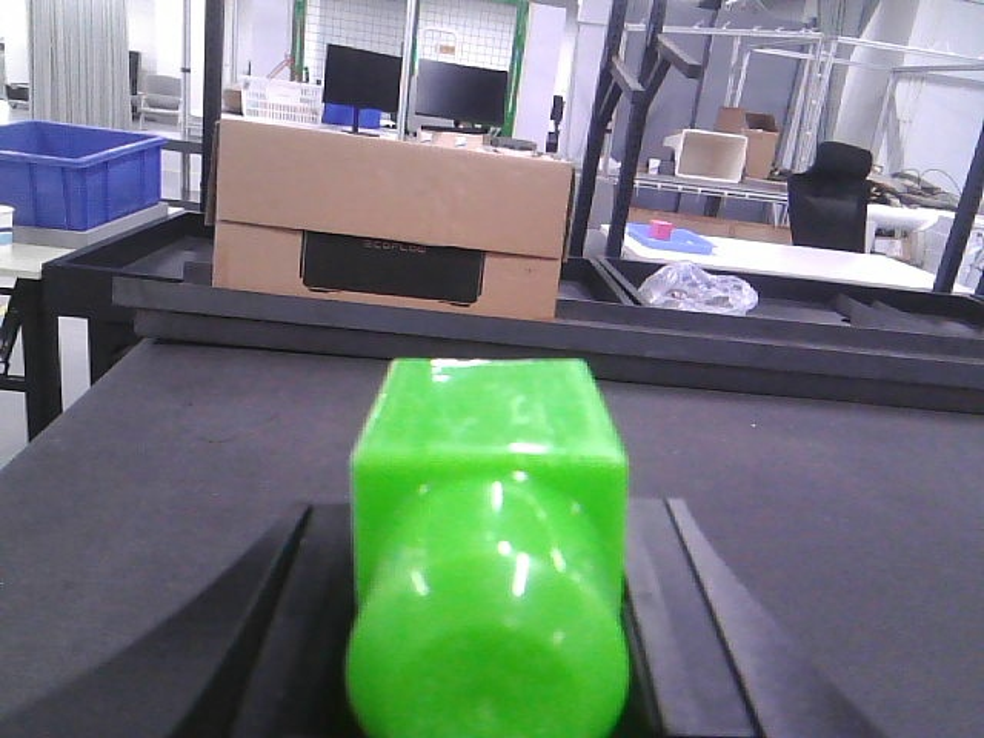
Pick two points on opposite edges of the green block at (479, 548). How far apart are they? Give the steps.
Physical size ≈ 3.2 cm
Edges: (352, 548), (624, 548)
Size in the image = 624 − 352 = 272 px
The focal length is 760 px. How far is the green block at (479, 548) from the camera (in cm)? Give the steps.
Distance from the camera = focal length × physical size / size in the image = 760 × 3.2 / 272 = 8.9 cm
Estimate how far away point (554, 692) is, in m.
0.08
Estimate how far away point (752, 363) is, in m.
1.04
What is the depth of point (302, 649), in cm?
8.6
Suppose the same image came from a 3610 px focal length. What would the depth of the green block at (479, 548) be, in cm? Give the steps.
Distance from the camera = focal length × physical size / size in the image = 3610 × 3.2 / 272 = 42.5 cm
